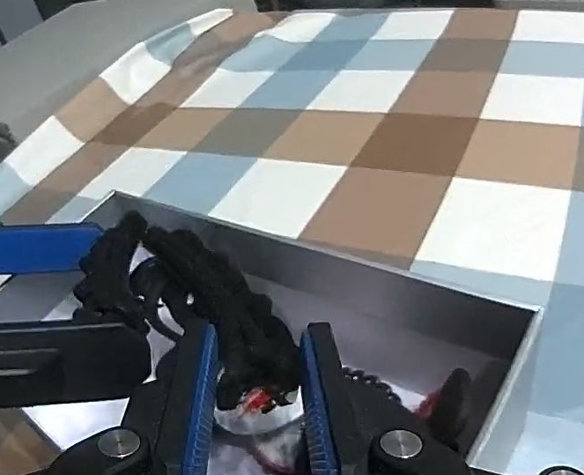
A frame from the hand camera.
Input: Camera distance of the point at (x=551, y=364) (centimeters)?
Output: 18.2
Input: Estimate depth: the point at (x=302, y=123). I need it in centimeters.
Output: 36.8
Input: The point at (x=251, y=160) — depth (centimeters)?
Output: 34.7
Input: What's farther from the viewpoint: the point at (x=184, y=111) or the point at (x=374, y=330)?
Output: point at (x=184, y=111)
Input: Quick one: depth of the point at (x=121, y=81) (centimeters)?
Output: 48.5
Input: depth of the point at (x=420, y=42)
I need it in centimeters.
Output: 42.5
